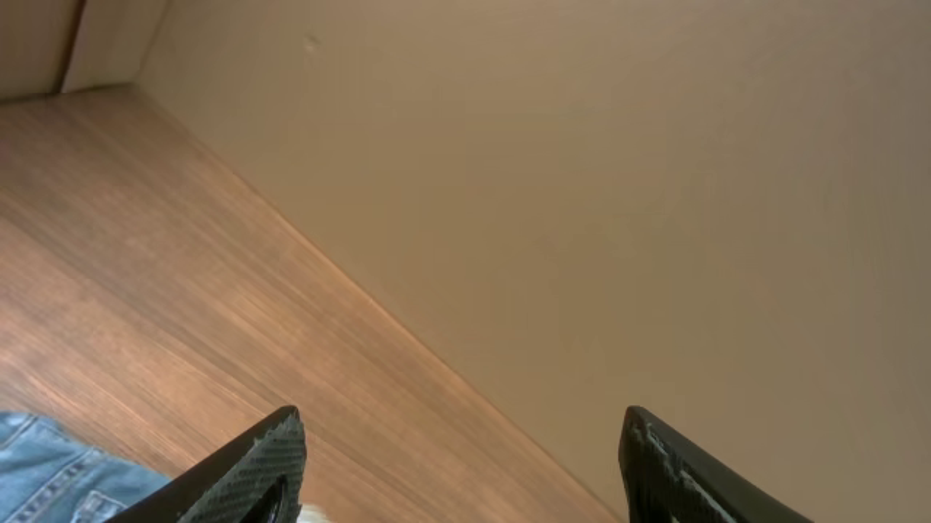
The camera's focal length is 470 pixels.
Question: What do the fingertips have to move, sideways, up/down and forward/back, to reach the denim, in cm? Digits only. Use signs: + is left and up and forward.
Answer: [31.9, -24.9, 18.6]

